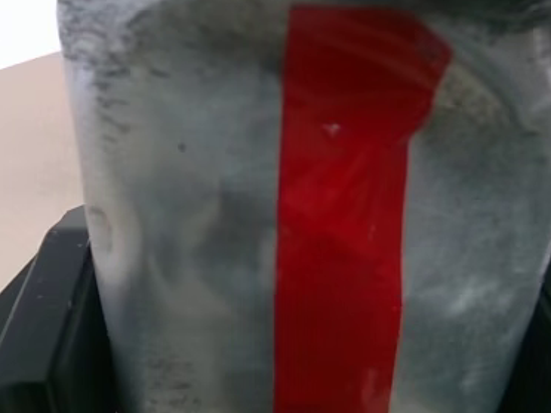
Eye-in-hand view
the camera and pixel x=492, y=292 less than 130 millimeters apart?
Yes
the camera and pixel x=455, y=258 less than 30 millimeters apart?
No
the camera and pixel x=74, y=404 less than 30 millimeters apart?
No
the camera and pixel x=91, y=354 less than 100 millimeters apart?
Yes
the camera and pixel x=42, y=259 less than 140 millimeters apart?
Yes
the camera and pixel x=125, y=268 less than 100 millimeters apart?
Yes
